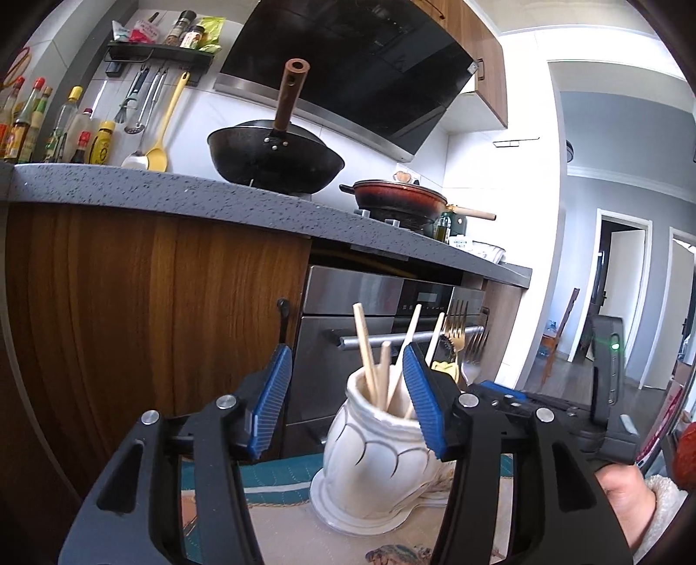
How far off is point x=477, y=328 from whoever took this picture (m)? Number only. Answer: 0.672
If I'm looking through this camera, how far away is the chopstick holder seen at x=373, y=452 (m)? Number only. Answer: 0.149
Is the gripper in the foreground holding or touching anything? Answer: The gripper's jaws are open on either side of a white utensil pot, but it doesn't clearly appear to be gripping it.
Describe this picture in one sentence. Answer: A gripper with blue pads is open in front of a white pot of utensils in a kitchen, with pans and bottles on the gray counter behind it and a person's hand near another device on the right.
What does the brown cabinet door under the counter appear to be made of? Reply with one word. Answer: Wood
